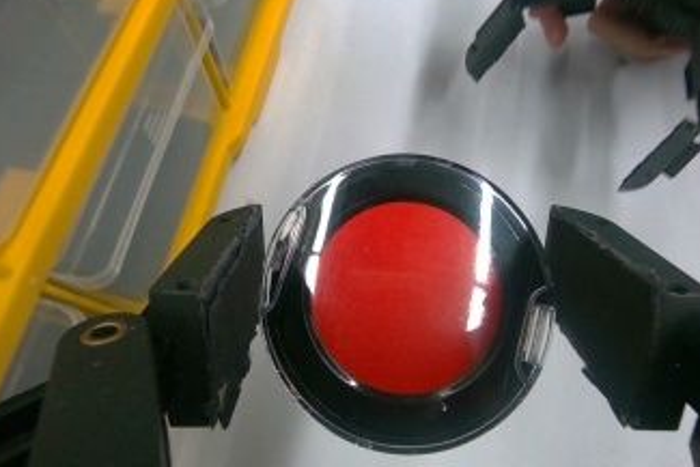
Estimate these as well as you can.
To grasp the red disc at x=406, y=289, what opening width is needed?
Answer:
My estimate is 3.4 centimeters.
